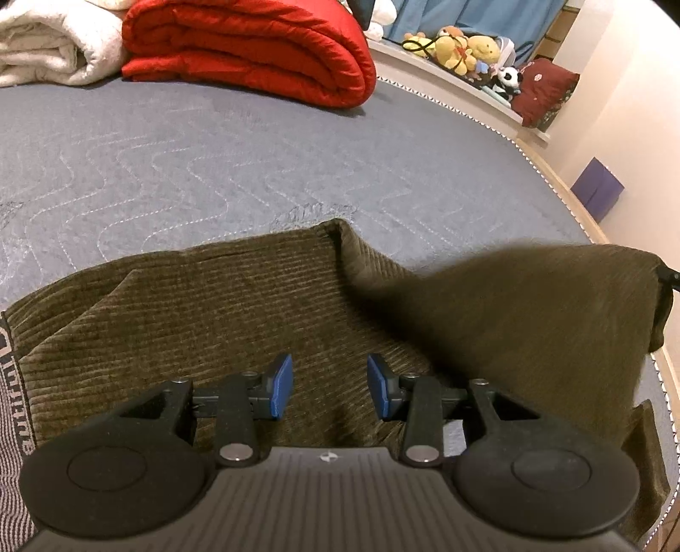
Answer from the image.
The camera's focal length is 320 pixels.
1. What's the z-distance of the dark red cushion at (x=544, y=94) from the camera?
38 in
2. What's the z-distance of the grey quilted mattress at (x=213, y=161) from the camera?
15 in
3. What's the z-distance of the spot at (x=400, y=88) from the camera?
39 in
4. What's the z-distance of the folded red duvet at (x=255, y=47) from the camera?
19 in
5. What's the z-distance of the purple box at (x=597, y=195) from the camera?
36 in
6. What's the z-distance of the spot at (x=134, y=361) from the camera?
7 in
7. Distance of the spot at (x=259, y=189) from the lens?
14 in
